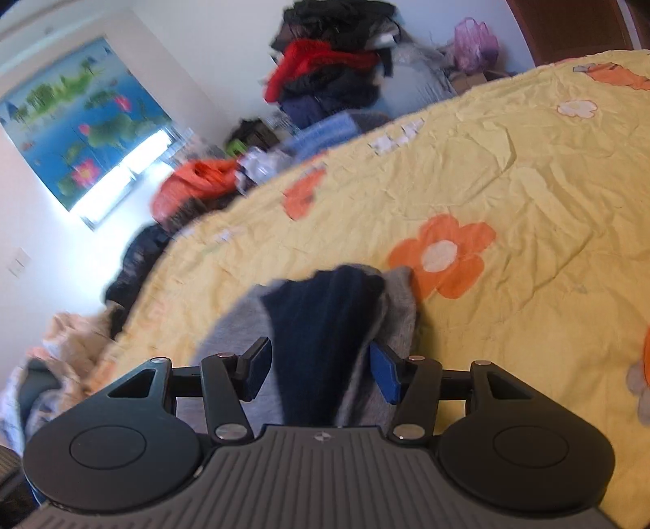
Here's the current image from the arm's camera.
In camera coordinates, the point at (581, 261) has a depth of 14.3 centimeters.
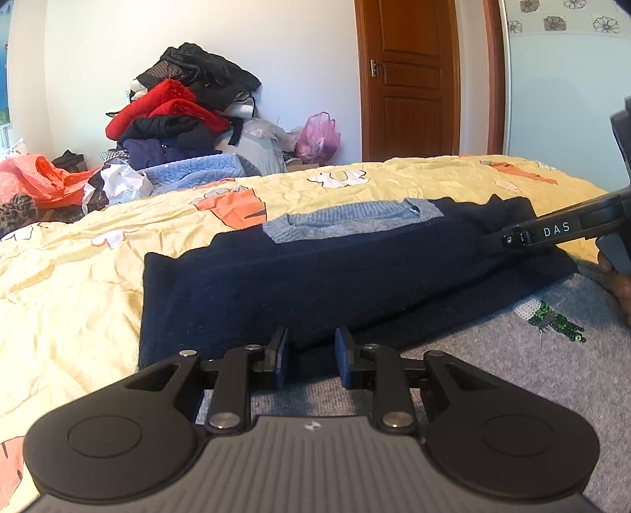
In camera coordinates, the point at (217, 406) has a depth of 6.5 centimeters.
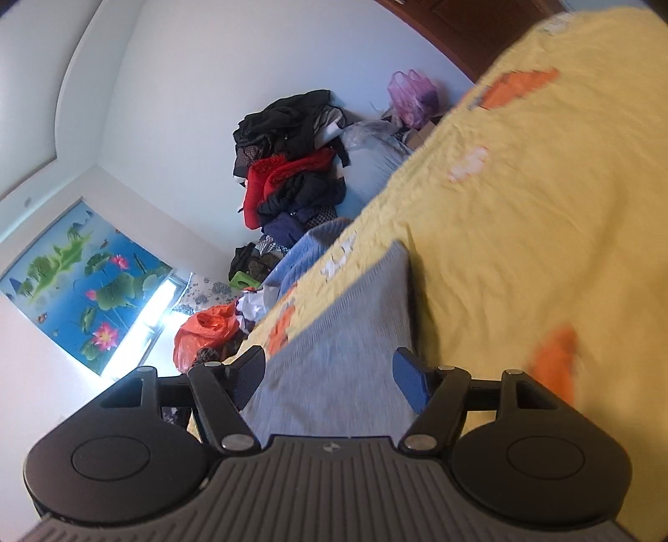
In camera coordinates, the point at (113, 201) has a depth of 254.2 centimeters.
